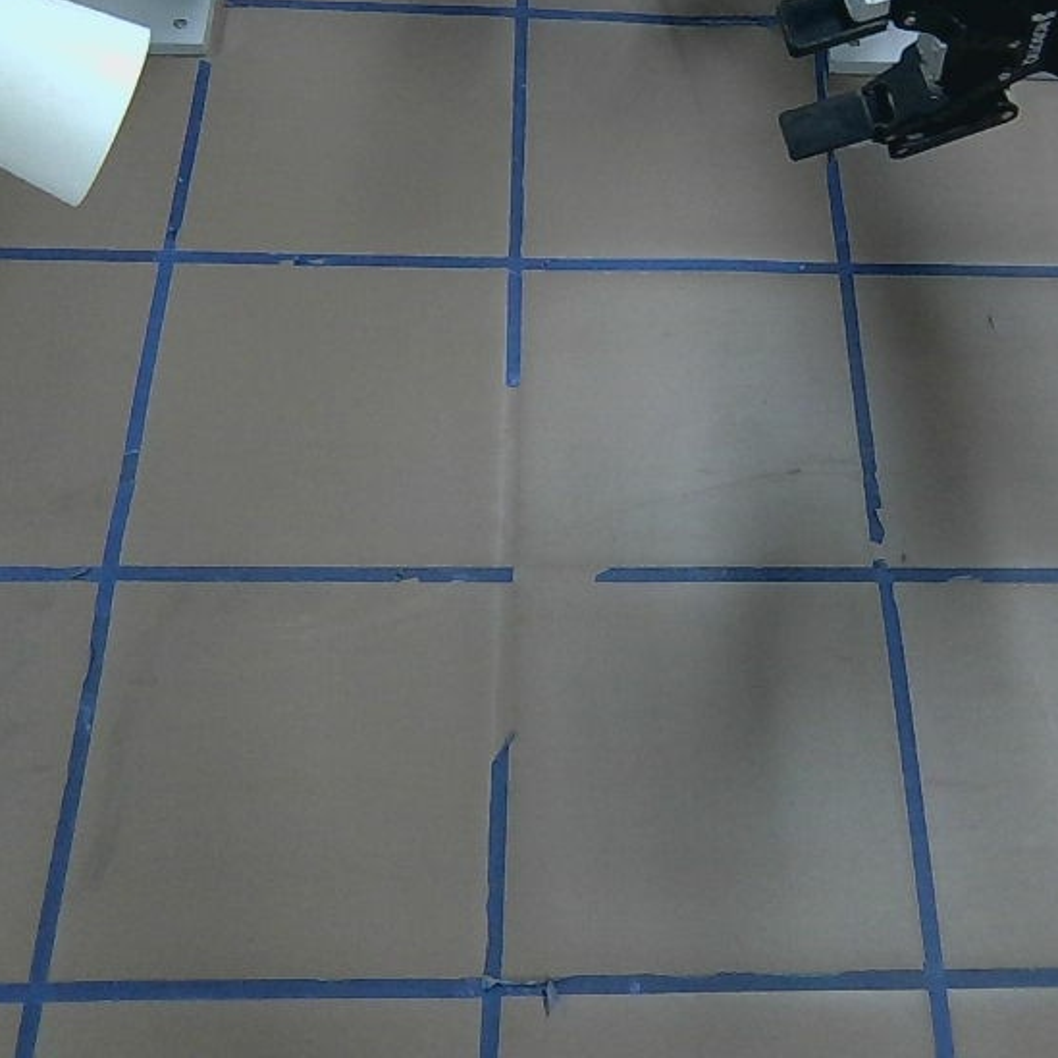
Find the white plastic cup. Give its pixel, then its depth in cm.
(43, 87), 51.1 cm
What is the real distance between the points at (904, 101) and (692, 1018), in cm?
49.9
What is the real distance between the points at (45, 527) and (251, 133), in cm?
33.6
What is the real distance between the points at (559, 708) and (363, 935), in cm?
16.6
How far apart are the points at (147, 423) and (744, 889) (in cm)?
48.4
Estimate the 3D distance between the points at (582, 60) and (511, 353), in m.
0.277
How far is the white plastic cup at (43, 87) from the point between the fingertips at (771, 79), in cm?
28.2
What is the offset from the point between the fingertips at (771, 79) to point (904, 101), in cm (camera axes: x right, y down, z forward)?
5.9, 0.3, 2.7
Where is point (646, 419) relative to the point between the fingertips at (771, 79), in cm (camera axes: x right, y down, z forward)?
-4.3, 14.9, 36.8
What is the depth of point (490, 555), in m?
0.858
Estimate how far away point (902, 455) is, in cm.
90.7
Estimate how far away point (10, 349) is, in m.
0.911
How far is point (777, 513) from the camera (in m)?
0.881
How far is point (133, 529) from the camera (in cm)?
85.7
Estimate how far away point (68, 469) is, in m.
0.872
